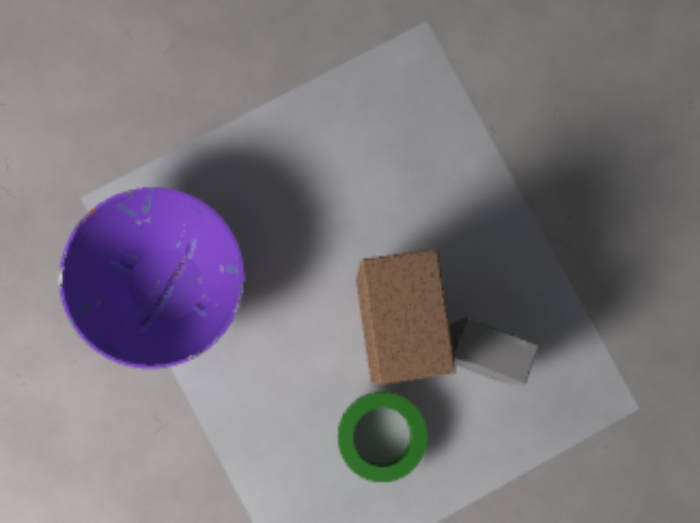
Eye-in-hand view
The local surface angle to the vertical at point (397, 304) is 90°.
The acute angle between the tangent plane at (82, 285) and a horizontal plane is 61°.
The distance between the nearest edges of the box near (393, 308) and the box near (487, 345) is 0.4 cm.
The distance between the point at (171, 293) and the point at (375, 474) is 15.0 cm.
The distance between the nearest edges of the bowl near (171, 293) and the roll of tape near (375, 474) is 8.0 cm.
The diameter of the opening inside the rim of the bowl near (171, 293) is 9.0 cm.
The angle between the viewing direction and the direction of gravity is 7°.
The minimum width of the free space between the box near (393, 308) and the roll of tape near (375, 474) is 0.6 cm.
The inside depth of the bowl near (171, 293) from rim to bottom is 4.2 cm.
